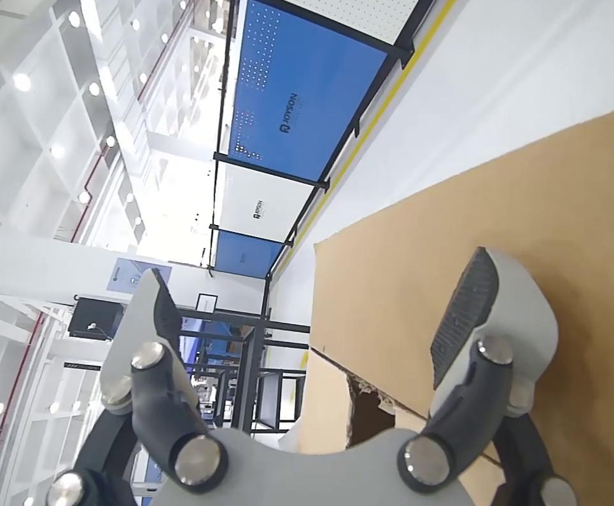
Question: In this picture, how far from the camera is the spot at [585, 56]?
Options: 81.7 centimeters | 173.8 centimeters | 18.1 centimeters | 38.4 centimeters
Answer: 81.7 centimeters

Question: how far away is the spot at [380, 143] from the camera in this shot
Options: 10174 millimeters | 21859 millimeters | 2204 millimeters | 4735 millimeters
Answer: 2204 millimeters

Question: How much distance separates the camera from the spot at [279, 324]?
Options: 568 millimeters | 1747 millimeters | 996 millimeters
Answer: 996 millimeters

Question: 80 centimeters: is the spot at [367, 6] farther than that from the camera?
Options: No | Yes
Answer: Yes

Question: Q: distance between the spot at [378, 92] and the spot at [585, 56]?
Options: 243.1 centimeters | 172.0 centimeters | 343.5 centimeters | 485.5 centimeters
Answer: 172.0 centimeters

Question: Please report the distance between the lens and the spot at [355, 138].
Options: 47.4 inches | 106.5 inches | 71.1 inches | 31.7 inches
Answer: 106.5 inches

